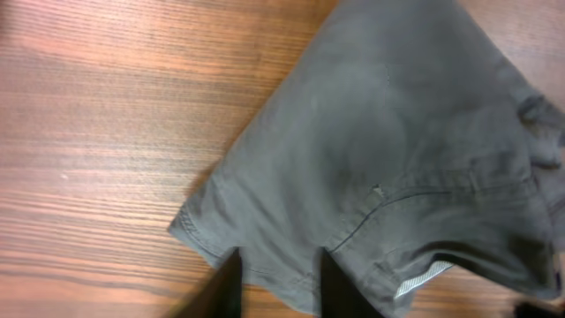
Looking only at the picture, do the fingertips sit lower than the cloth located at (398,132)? Yes.
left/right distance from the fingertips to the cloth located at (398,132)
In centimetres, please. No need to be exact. That's 10 cm right.
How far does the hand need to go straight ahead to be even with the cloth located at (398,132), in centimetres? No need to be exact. 16 cm in the pointing direction.
